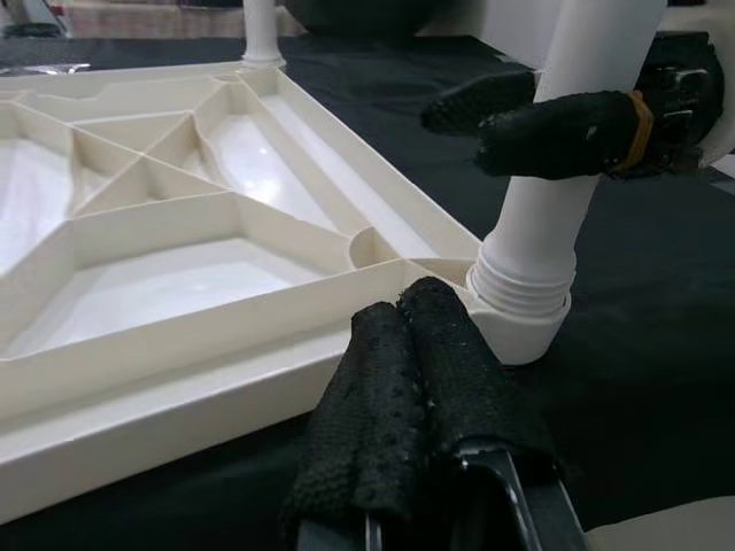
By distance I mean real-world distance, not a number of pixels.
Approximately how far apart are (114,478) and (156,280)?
107 mm

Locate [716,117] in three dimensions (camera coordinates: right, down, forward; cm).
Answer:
(11.8, -5.4, 15.8)

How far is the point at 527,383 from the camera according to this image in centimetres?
21.1

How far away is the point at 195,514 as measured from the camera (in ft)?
0.501

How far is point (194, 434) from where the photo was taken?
0.512 feet

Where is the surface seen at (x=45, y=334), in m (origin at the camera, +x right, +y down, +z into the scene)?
(-0.142, 0.026, 0.204)

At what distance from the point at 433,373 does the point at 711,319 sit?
0.260 meters

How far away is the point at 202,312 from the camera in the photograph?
0.182 meters

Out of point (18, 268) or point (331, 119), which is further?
point (331, 119)

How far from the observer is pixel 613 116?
0.465ft

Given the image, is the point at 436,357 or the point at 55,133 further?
the point at 55,133

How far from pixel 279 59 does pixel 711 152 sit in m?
0.443

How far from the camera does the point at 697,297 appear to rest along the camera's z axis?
0.270 metres

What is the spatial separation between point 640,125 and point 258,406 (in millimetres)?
155

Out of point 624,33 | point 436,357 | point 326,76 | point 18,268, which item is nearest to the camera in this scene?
point 436,357

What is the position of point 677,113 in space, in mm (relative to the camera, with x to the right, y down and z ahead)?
(101, -54, 154)

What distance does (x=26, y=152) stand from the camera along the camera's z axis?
0.359 meters

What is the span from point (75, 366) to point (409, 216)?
191mm

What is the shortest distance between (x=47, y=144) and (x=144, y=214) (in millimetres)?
195

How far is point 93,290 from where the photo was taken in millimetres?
227

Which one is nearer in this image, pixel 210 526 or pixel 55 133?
pixel 210 526

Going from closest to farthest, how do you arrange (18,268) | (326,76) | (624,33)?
(624,33)
(18,268)
(326,76)

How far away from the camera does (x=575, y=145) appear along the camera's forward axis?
142 millimetres
